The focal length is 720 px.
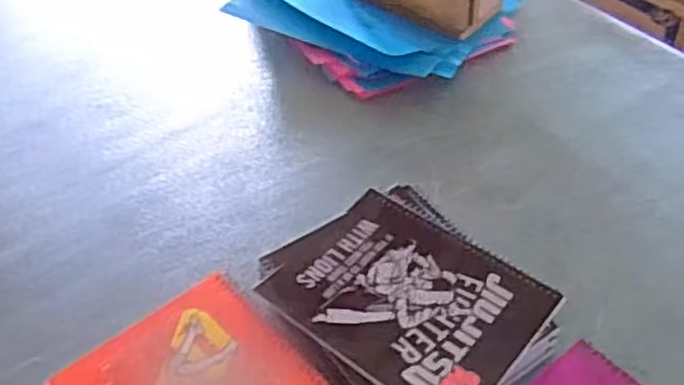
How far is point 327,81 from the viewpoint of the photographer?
32.86 inches

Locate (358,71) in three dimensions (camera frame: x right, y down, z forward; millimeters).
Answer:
(22, -140, 835)

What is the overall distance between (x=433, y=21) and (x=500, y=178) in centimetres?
27.6

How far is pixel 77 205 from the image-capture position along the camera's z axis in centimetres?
74.6

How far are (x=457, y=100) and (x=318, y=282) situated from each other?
12.15 inches

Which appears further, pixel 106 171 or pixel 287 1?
pixel 287 1

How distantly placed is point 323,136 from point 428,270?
9.63 inches

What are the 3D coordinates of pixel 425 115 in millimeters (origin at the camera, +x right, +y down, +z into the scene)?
(93, -83, 773)

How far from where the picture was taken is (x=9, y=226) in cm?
73.7

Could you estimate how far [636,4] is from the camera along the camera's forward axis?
1.923m

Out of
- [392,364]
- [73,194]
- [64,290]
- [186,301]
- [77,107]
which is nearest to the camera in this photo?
[392,364]

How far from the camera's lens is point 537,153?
73.1cm

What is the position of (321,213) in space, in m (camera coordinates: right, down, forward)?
(-0.017, 0.020, 0.697)

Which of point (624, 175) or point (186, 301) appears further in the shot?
point (624, 175)

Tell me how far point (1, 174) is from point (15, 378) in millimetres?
270

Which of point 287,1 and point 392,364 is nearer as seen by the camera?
point 392,364

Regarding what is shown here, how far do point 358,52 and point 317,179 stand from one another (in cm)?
20.6

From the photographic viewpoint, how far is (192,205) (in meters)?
0.722

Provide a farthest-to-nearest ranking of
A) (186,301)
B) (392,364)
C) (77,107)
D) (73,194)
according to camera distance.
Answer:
(77,107), (73,194), (186,301), (392,364)

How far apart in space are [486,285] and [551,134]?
25.2 cm

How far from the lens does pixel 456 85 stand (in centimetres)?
80.7

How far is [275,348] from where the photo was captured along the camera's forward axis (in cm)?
54.7

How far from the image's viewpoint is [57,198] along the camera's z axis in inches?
29.80
